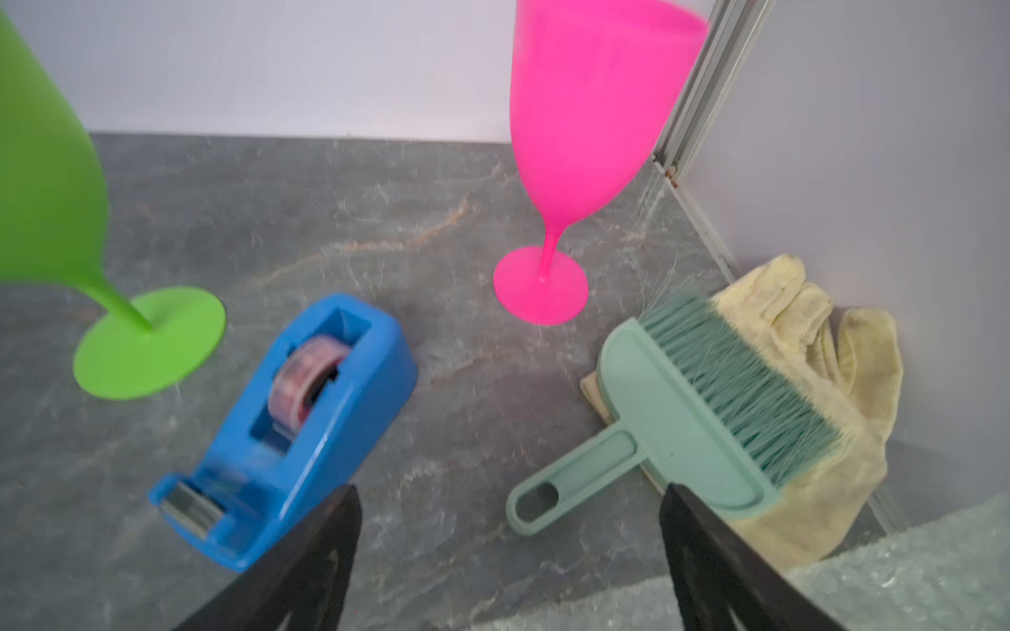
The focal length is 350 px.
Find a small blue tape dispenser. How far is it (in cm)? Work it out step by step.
Location: (275, 463)
Opposite edges: (244, 391), (349, 478)
Apparent size = √((349 - 244)² + (478 - 391)²) = 136 px
Real size ≈ 6.3 cm
Distance = focal length × real size / apparent size = 350 × 6.3 / 136 = 16.2 cm
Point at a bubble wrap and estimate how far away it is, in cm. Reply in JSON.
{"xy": [927, 592], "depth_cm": 16.1}
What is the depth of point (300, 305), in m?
0.25
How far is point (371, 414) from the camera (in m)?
0.18
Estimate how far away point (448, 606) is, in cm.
15.8
